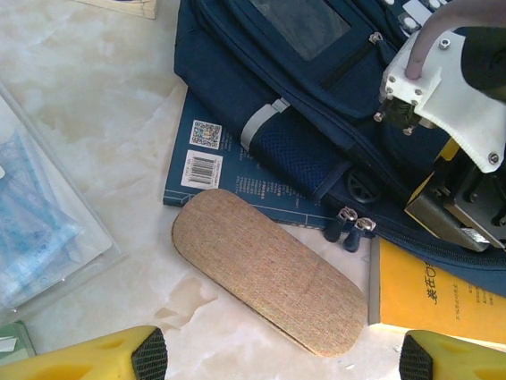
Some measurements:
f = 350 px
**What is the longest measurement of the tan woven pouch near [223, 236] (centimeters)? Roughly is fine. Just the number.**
16

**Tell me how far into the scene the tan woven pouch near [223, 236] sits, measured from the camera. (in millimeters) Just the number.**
250

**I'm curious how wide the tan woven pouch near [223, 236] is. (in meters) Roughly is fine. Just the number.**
0.06

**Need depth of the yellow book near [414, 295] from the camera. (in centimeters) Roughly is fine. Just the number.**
29

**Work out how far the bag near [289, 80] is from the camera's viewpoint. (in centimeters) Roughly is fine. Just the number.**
27

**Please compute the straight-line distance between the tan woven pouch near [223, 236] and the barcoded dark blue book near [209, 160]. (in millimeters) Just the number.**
78

